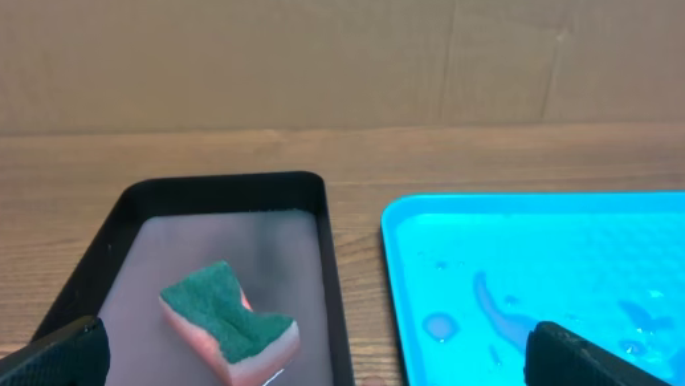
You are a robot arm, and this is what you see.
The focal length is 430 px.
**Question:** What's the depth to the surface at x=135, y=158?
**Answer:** About 53 cm

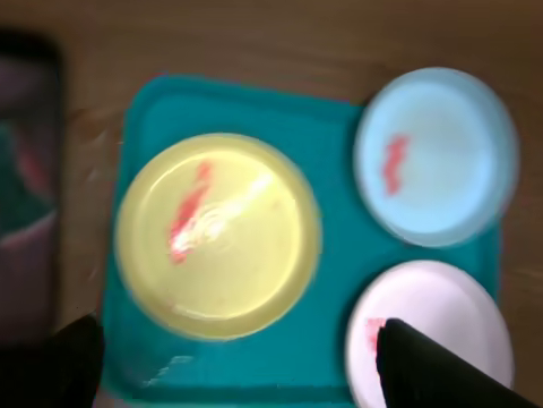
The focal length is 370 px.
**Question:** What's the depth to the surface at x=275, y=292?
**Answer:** About 36 cm

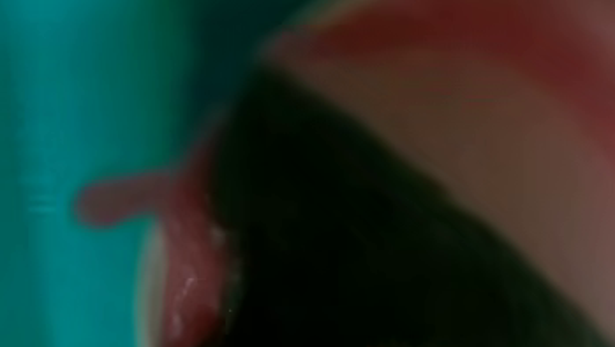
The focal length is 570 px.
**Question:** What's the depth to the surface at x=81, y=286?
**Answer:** About 13 cm

